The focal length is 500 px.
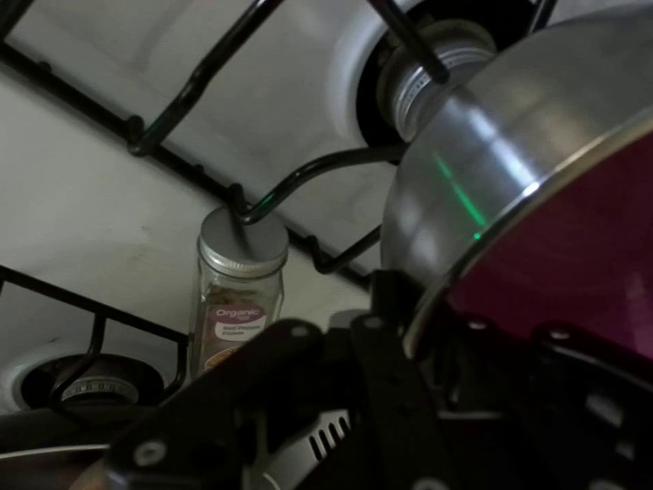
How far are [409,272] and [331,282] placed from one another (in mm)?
181

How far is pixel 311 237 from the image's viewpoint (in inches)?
11.25

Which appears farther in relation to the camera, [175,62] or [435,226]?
[175,62]

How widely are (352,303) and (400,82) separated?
150 millimetres

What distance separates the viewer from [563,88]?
112 millimetres

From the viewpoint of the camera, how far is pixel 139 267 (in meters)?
0.267

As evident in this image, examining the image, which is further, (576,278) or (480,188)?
(576,278)

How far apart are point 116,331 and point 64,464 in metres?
0.098

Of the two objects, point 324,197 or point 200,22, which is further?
point 324,197

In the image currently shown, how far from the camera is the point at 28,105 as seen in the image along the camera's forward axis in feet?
0.636

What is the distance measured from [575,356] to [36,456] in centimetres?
24.6

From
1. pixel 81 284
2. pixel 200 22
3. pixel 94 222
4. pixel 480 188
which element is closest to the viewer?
pixel 480 188

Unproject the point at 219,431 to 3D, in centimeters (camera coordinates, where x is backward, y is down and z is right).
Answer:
(-8.8, 3.3, -1.9)

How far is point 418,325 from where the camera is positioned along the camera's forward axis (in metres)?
0.134

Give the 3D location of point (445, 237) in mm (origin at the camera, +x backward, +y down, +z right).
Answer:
(-123, -2, 29)

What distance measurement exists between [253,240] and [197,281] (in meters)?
0.036

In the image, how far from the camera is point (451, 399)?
0.130 metres

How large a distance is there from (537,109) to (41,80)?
178mm

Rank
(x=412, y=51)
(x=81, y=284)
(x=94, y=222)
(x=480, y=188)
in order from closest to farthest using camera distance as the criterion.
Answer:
(x=480, y=188), (x=412, y=51), (x=94, y=222), (x=81, y=284)

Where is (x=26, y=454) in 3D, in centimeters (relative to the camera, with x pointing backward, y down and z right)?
(-23.5, 10.1, -14.5)

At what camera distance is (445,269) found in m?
0.121

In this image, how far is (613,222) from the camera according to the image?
0.198 m

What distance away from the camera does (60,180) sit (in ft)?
0.720
